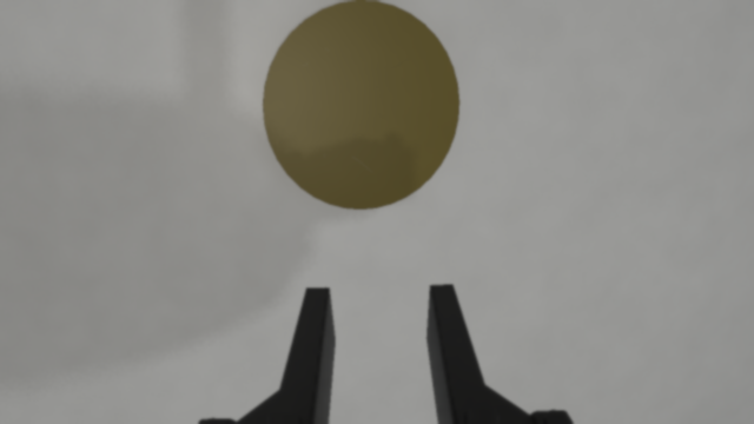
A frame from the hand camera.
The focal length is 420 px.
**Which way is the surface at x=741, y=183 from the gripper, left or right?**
right

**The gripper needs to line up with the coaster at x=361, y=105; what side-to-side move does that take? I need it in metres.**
0.008 to the left

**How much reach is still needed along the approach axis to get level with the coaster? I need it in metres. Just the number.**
0.117

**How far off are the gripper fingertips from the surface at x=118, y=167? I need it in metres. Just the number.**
0.145

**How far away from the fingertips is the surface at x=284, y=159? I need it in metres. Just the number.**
0.109

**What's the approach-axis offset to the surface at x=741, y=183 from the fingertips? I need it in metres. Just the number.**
0.186

